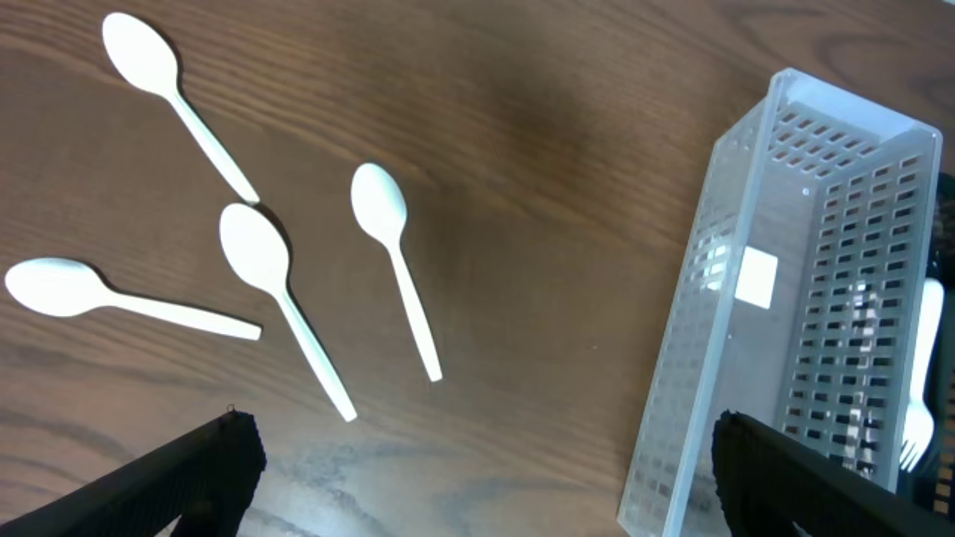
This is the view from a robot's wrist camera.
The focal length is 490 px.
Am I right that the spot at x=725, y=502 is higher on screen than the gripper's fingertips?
No.

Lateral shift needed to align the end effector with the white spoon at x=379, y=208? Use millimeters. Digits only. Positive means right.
-74

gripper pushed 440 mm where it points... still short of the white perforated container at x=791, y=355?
No.

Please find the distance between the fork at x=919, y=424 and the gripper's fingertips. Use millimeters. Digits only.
448

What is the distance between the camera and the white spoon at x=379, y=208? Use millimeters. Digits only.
358

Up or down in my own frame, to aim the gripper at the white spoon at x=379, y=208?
down

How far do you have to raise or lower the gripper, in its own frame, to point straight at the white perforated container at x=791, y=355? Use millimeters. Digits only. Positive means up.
-156

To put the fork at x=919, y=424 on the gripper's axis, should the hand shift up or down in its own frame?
down

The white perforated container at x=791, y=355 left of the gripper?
No.

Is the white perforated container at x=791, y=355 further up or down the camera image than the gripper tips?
Up.

